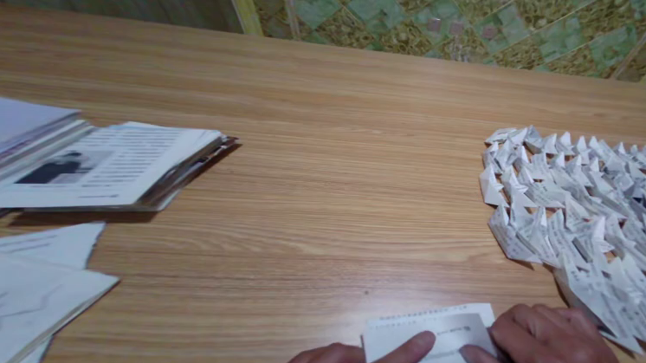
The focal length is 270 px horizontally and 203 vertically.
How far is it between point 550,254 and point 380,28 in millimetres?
2168

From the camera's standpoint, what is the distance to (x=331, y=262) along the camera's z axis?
278mm

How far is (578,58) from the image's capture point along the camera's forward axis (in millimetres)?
1429

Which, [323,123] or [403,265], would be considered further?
[323,123]

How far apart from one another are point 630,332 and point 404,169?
12.26 inches

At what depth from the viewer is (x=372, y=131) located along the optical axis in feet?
1.492

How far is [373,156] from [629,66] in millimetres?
2557

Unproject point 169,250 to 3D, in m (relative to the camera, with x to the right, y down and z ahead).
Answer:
(-0.126, 0.081, 0.324)

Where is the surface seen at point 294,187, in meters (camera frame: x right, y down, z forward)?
(-0.031, 0.009, 0.369)

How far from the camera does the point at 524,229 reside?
248mm

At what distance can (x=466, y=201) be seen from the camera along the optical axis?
0.997 feet

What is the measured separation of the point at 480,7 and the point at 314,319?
7.214ft

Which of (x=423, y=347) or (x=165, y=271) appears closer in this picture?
(x=423, y=347)

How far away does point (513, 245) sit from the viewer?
230 mm

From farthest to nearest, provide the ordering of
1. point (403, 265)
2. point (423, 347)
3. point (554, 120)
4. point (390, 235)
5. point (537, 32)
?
point (537, 32), point (554, 120), point (390, 235), point (403, 265), point (423, 347)

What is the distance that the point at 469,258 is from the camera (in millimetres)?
248

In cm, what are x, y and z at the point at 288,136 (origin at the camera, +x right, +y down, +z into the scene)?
(-4.7, -9.1, 46.4)

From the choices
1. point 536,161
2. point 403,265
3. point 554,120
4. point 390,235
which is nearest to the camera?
point 403,265

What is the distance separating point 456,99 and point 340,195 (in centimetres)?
42.4

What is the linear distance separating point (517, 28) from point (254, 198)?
7.167ft

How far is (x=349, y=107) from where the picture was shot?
1.758 feet

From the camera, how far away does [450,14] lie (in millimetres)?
1534

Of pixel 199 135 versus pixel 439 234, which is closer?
pixel 439 234
